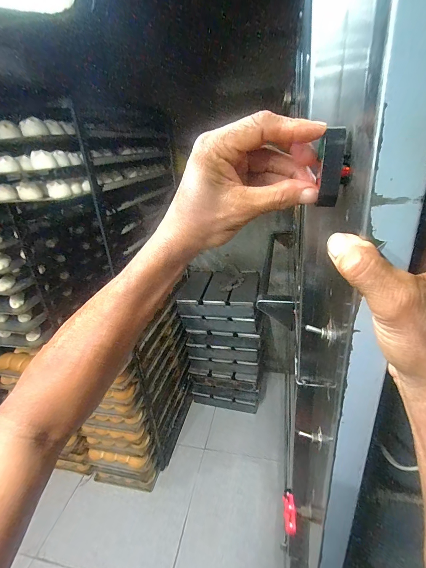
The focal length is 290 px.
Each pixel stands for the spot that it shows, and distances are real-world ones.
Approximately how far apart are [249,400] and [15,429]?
1.587m

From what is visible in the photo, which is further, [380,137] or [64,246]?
[64,246]

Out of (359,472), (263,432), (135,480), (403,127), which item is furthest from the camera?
(263,432)

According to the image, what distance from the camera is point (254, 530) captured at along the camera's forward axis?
3.889 feet

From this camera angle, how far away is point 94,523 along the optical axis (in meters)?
1.266

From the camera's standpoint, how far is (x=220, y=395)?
1.701 m

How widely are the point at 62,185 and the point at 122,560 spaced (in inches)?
56.23

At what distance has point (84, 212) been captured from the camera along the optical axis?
4.345 ft

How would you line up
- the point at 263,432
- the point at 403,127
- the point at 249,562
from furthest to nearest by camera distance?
the point at 263,432
the point at 249,562
the point at 403,127

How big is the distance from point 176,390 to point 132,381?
472 mm

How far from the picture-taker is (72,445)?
132.4 cm

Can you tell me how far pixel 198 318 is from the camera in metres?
1.520

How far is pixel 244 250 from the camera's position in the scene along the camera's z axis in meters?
1.616

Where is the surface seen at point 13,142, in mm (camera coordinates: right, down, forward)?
(-546, -387, 793)

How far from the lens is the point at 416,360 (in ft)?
0.538

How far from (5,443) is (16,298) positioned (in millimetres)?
1053

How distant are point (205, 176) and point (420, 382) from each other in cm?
19.4

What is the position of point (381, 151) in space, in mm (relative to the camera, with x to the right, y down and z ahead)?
(89, -69, 152)

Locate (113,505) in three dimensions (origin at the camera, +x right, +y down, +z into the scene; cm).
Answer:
(-45.5, 101.3, 132.5)

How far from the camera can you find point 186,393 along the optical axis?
67.81 inches

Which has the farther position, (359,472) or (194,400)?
(194,400)

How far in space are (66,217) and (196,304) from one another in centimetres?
70.9
